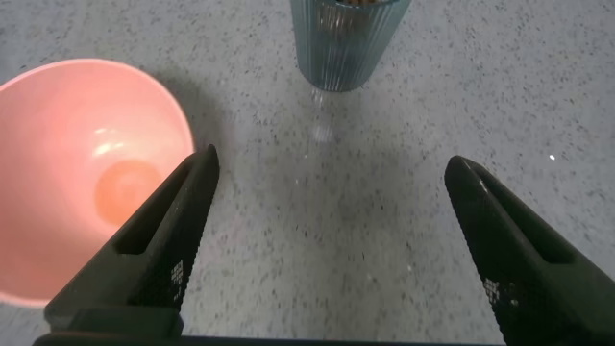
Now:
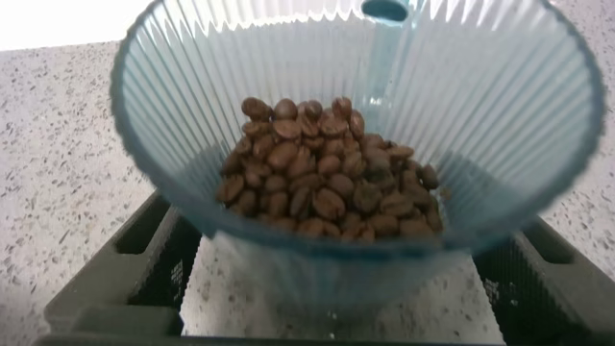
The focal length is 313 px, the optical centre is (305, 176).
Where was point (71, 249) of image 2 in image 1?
[201, 53]
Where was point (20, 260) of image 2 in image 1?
[175, 58]
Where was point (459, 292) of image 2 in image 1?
[399, 83]
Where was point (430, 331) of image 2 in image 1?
[381, 97]
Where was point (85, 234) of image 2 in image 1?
[206, 46]
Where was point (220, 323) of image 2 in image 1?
[283, 89]
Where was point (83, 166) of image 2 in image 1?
[193, 8]
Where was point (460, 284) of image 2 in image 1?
[400, 80]
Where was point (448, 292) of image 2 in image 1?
[393, 83]
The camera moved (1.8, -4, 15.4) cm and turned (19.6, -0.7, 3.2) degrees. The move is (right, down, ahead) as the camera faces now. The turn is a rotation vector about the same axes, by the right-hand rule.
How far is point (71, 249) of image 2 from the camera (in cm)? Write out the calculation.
Same point in image 1: (201, 53)
Lens distortion: small
Without the rotation = (201, 53) rotated by (-19.6, 0.7, -3.2) degrees = (209, 171)
Shift in x = 209 - 71 = 138 px
Pixels from centre = 209 - 305 = -96 px
Depth = (focal length * move right - pixels from centre * move ahead) / shift = (313 * 1.8 - (-96) * 15.4) / 138 = (563.4 - (-1478.4)) / 138 = 2041.8 / 138 = 14.8 cm
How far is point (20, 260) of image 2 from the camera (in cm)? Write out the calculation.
Same point in image 1: (175, 58)
Lens distortion: small
Without the rotation = (175, 58) rotated by (-19.6, 0.7, -3.2) degrees = (184, 177)
Shift in x = 184 - 20 = 164 px
Pixels from centre = 184 - 305 = -121 px
Depth = (focal length * move right - pixels from centre * move ahead) / shift = (313 * 1.8 - (-121) * 15.4) / 164 = (563.4 - (-1863.4)) / 164 = 2426.8 / 164 = 14.8 cm
